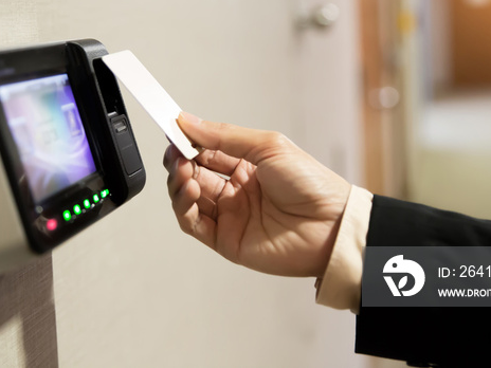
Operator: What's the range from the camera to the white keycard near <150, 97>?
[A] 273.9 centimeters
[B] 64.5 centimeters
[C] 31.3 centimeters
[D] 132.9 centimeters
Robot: [B] 64.5 centimeters
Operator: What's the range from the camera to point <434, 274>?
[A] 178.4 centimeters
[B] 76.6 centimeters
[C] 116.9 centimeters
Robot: [B] 76.6 centimeters
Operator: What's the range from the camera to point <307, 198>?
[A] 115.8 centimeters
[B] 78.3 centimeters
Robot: [B] 78.3 centimeters
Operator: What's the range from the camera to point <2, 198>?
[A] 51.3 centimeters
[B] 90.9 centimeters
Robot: [A] 51.3 centimeters
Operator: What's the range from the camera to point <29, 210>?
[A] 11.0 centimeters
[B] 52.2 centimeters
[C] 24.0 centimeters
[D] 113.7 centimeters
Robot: [B] 52.2 centimeters
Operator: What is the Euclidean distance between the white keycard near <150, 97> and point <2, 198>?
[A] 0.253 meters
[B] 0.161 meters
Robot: [B] 0.161 meters
